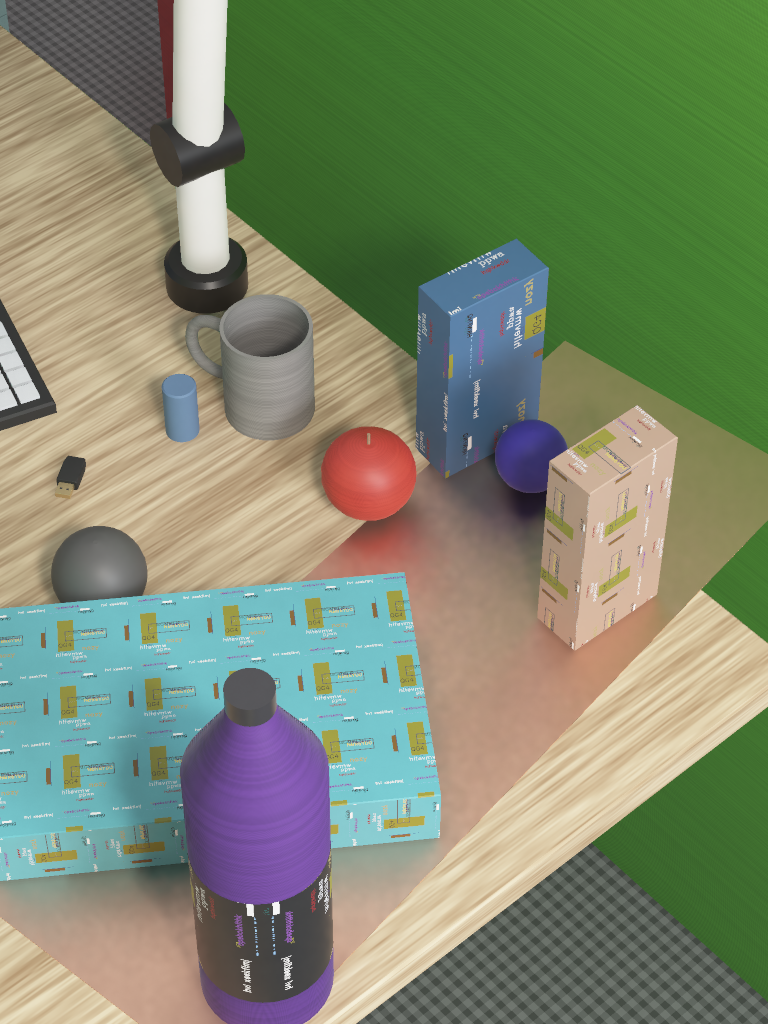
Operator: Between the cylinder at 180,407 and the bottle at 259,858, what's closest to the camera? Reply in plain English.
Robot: The closer one is the bottle.
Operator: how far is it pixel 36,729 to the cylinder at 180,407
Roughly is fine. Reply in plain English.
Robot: Just about 1 ft.
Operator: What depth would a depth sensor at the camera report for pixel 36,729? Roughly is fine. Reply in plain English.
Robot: Depth: 6 ft.
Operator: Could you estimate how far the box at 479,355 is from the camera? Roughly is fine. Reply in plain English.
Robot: It's about 6 ft away.
